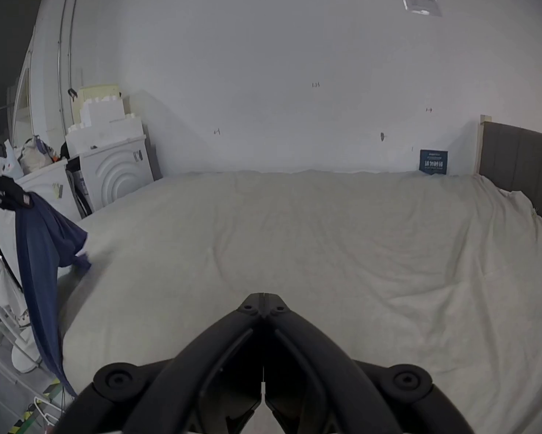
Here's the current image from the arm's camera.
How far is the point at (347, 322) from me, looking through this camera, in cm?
That's 28.9 cm.
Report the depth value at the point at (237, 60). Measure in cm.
That's 97.8 cm.
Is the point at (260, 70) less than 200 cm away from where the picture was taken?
Yes.
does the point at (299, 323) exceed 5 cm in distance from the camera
Yes.
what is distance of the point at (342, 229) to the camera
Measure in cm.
It's roughly 52.0 cm from the lens.
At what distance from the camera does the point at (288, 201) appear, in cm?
72.4 cm, roughly.
